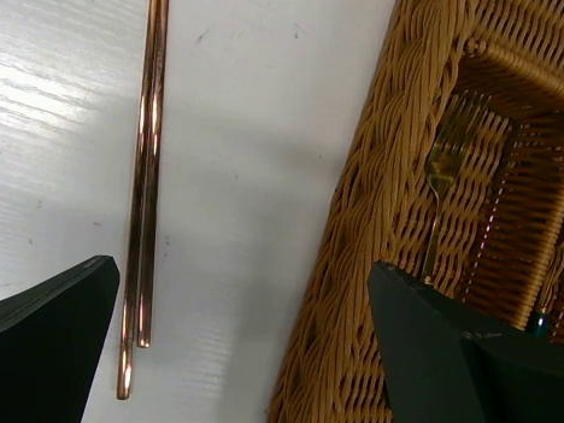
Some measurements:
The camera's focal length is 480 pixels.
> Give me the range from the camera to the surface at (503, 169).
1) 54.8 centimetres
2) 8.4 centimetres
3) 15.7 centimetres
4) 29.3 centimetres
4
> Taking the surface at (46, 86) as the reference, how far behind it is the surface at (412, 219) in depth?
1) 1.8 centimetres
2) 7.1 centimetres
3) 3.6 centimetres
2
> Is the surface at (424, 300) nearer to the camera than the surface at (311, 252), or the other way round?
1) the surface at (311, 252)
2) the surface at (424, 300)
2
